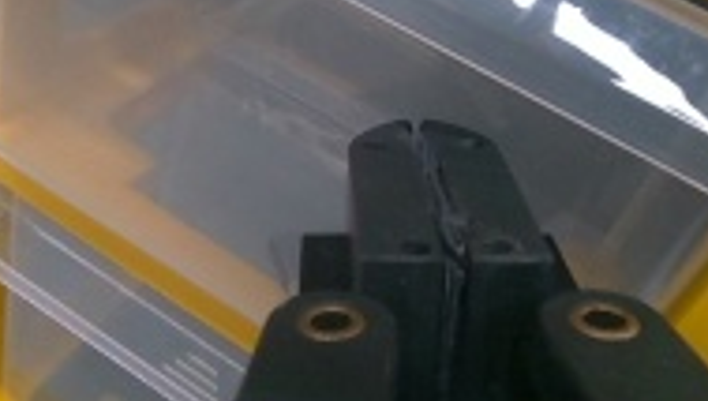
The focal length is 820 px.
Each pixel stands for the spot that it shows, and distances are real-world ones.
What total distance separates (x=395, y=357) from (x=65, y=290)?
0.109 metres

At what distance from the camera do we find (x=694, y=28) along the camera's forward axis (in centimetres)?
8.7

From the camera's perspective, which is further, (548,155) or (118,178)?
(118,178)

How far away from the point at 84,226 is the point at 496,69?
9.5cm

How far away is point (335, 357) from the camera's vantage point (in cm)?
7.0

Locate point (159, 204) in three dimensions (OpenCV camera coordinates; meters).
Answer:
(-0.036, 0.000, 0.149)

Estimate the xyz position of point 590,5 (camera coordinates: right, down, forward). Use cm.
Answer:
(2.6, -2.2, 8.9)

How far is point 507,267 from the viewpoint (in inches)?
3.21

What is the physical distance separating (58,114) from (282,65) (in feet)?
0.213

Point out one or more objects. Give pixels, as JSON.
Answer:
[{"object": "clear drawer", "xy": [342, 61]}]

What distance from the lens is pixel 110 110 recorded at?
143 millimetres

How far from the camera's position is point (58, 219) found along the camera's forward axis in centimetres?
15.6

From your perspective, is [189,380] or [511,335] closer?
[511,335]

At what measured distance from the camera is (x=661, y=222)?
0.283ft

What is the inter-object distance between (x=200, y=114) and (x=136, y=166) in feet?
0.066

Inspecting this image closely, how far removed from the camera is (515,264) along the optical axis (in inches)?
3.21

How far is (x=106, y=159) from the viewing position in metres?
0.149

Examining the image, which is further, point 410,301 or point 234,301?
point 234,301
